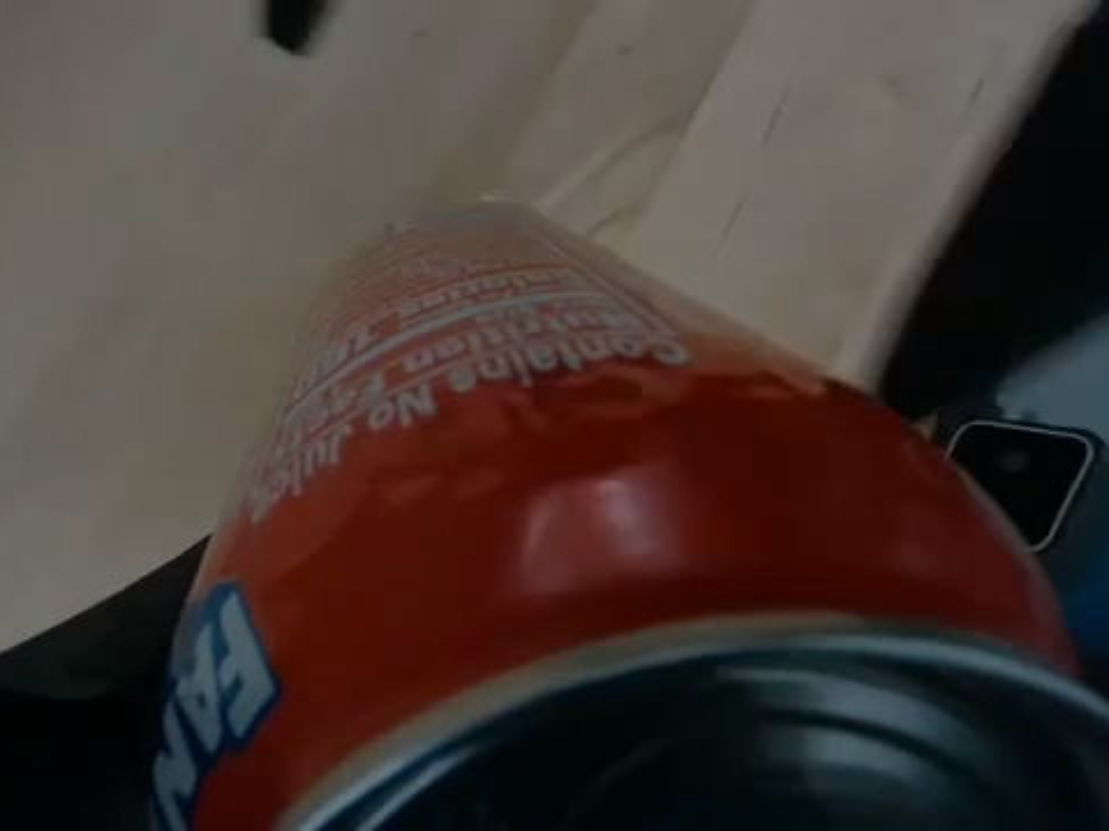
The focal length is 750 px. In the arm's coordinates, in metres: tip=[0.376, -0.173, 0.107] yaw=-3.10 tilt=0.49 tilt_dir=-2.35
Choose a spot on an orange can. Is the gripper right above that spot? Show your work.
Orange can: pixel (574, 499)
Spot straight below the gripper: (355, 482)
Offset right in the image: about -0.024 m (measured parallel to the ground, though from here the point appears right of the landing spot)
Offset up in the image: about 0.015 m (measured parallel to the ground, though from here the point appears below the landing spot)
Image right, in the arm's axes = (cos(yaw), sin(yaw)) = (cos(-3.10), sin(-3.10)) = (-0.999, -0.042)
Image up, in the arm's axes = (-sin(yaw), cos(yaw)) = (0.042, -0.999)
Move = offset right * image right + offset up * image up = -0.024 * (-0.999, -0.042) + 0.015 * (0.042, -0.999) = (0.025, -0.014) m
Goal = tip + move = (0.376, -0.173) + (0.025, -0.014) = (0.401, -0.187) m
Length of the move = sqrt(0.025^2 + (-0.014)^2) = 0.029 m
Lined up (within 0.02 m)? 0.029 >= 0.02, so no
